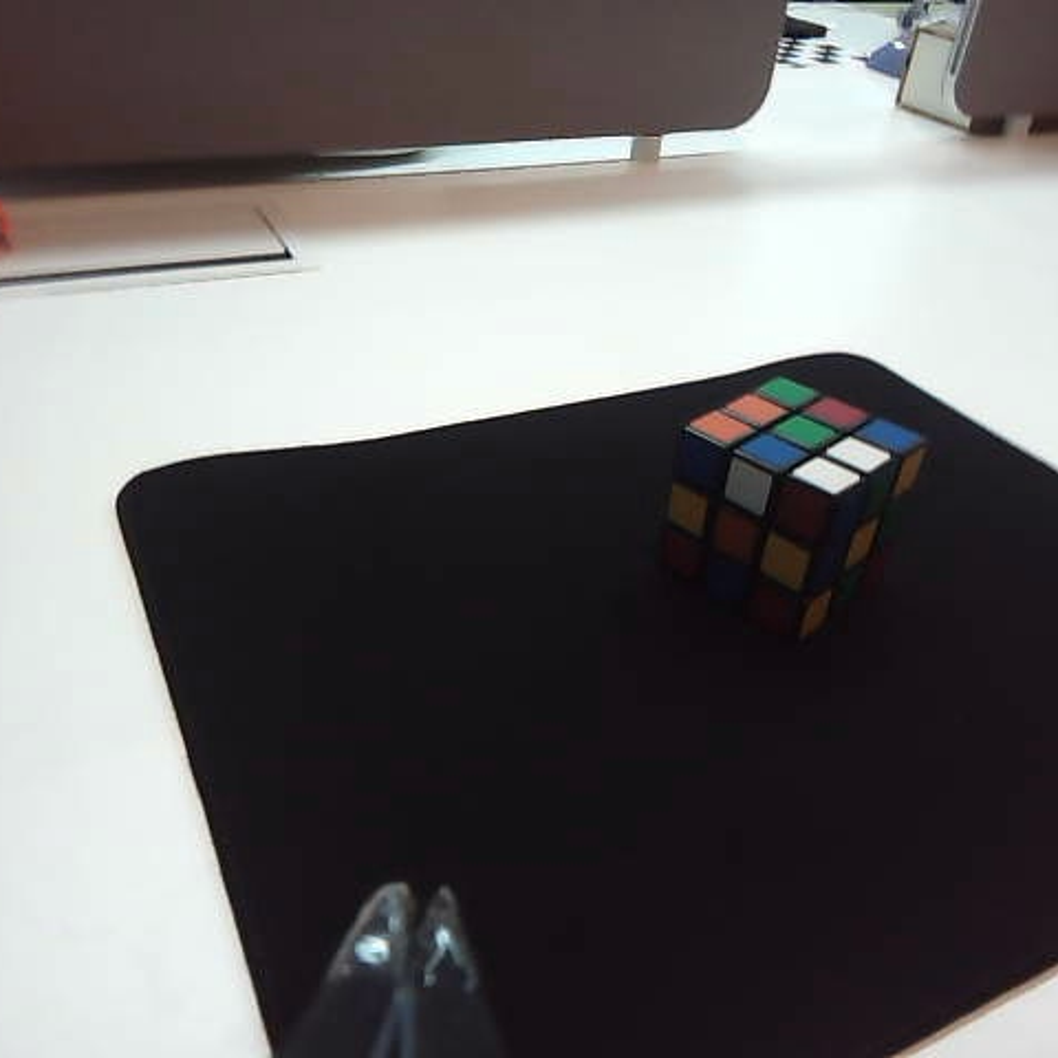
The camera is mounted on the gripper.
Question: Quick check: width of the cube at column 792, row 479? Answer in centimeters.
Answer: 7.6 centimeters or so.

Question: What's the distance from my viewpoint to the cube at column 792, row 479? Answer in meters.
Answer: Somewhere near 0.299 meters.

